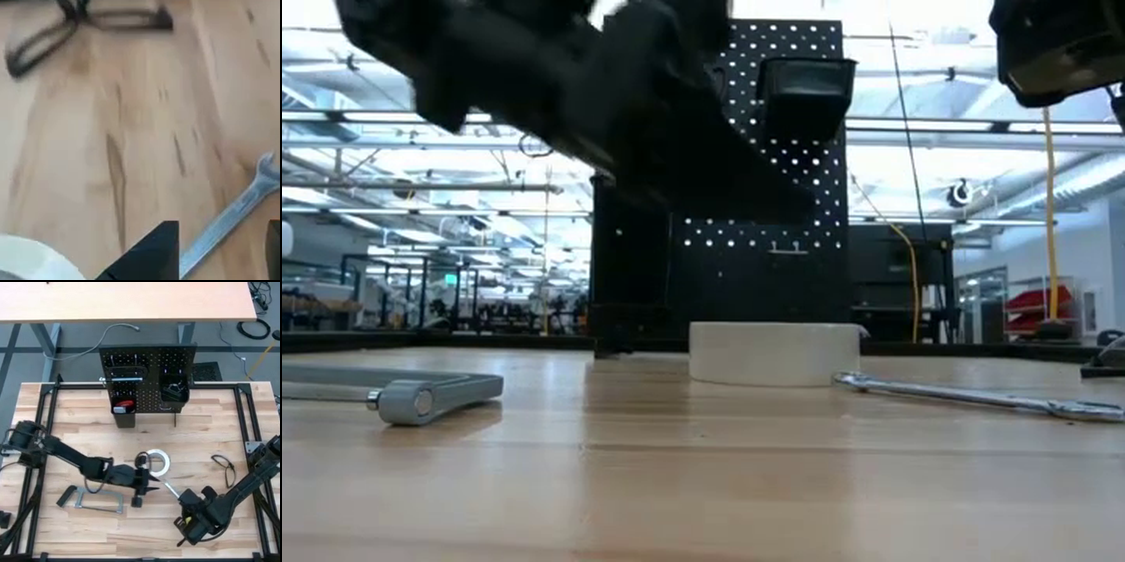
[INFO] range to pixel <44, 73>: 34.7 cm
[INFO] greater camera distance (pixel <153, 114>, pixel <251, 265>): pixel <153, 114>
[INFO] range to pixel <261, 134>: 25.7 cm
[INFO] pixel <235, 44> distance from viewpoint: 33.8 cm
